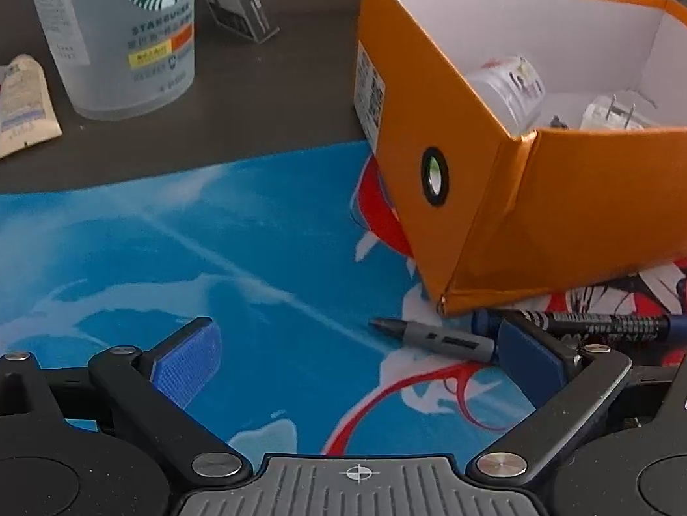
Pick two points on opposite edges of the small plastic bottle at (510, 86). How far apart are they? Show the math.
Actual span ≈ 4.6 cm
Edge pixels: (489, 60), (534, 116)
Span in pixels = √((534 − 489)² + (116 − 60)²) = 72 px
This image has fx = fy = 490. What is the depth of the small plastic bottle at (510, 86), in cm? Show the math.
Depth = focal length × actual span ÷ span in pixels = 490 × 4.6 ÷ 72 = 31.3 cm
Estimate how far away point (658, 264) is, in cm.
23.8
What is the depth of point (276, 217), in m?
0.262
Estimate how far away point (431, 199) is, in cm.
21.6
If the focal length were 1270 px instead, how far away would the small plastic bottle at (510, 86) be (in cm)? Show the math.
Depth = focal length × actual span ÷ span in pixels = 1270 × 4.6 ÷ 72 = 81.1 cm
